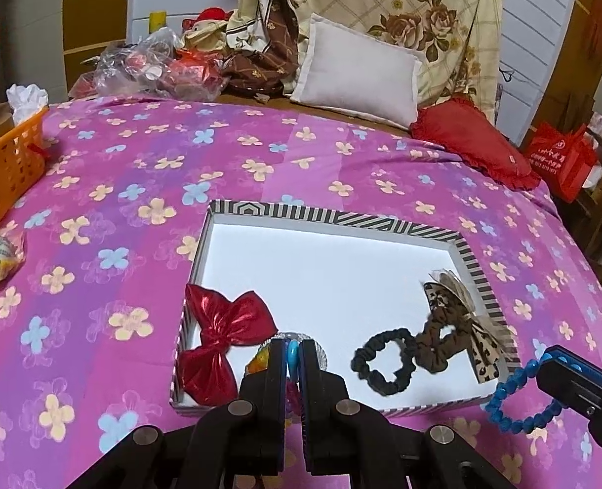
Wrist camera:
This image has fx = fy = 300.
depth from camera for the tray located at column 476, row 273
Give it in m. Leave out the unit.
0.337
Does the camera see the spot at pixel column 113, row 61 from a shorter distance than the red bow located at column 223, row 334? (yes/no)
no
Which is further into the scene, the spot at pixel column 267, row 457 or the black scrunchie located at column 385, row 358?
black scrunchie located at column 385, row 358
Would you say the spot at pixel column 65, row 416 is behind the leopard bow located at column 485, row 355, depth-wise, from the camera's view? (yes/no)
no
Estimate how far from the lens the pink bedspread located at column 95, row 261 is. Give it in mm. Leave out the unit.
280
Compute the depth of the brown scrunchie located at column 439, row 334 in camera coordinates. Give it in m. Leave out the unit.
0.272
